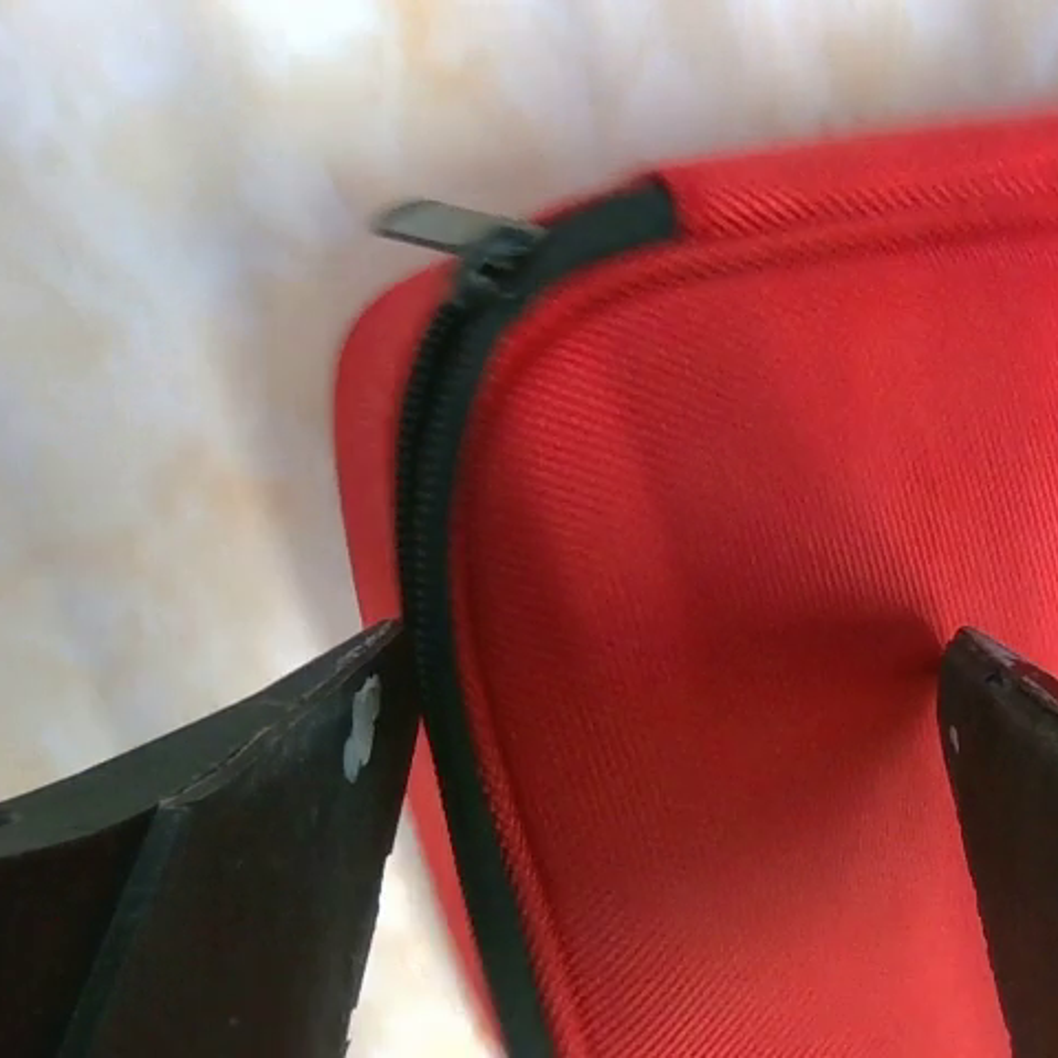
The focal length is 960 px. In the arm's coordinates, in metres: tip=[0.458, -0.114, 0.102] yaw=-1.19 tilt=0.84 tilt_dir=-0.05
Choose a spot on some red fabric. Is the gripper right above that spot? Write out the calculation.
Red fabric: pixel (1052, 384)
Spot straight below the gripper: (674, 652)
Gap right in the image: about 0.064 m
Gap up in the image: about 0.042 m
Image right, in the arm's axes = (cos(yaw), sin(yaw)) = (cos(-1.19), sin(-1.19)) = (0.372, -0.928)
Image up, in the arm's axes = (-sin(yaw), cos(yaw)) = (0.928, 0.372)
Move = gap right * image right + gap up * image up = 0.064 * (0.372, -0.928) + 0.042 * (0.928, 0.372) = (0.063, -0.044) m
New position = tip + move = (0.458, -0.114) + (0.063, -0.044) = (0.521, -0.158) m
Length of the move = sqrt(0.063^2 + (-0.044)^2) = 0.077 m
Lined up (within 0.02 m)? 0.077 >= 0.02, so no
